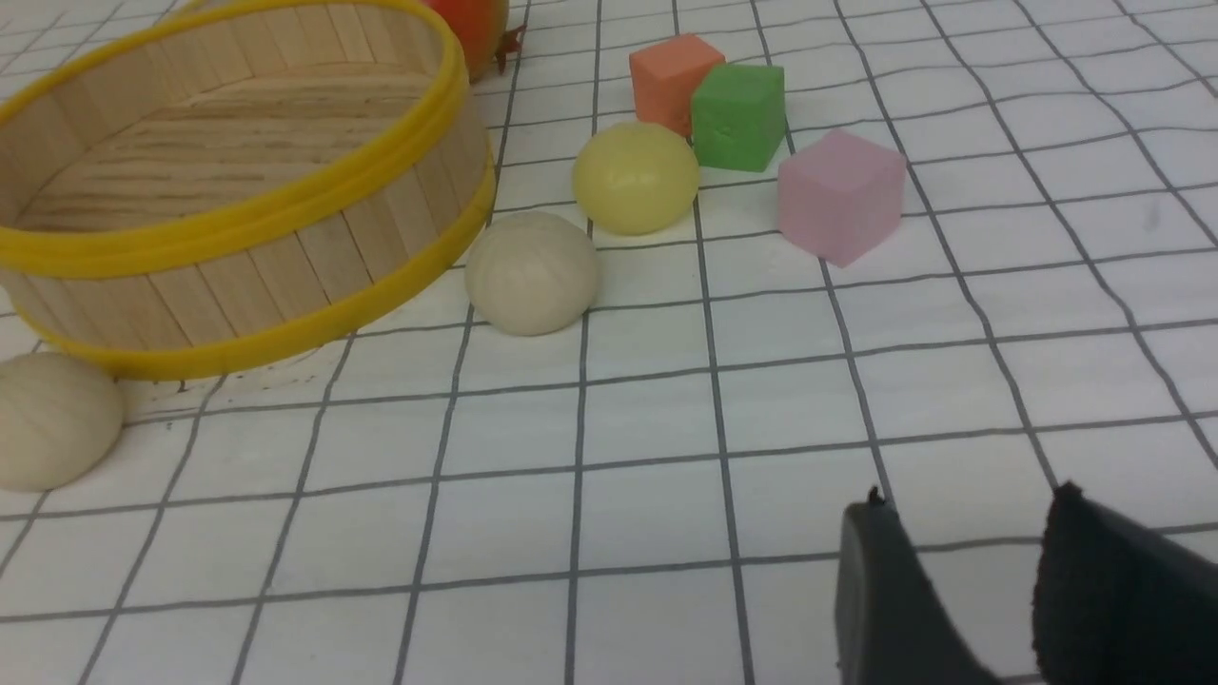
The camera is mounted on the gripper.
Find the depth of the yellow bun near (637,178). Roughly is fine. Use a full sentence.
From where the picture was taken, the yellow bun near (637,178) is about 36 cm away.
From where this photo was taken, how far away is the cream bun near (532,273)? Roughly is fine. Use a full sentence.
The cream bun near (532,273) has a depth from the camera of 32 cm.
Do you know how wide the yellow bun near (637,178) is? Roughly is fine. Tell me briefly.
The yellow bun near (637,178) measures 6 cm across.
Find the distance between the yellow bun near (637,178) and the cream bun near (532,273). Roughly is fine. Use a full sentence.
The 3D distance between the yellow bun near (637,178) and the cream bun near (532,273) comes to 7 cm.
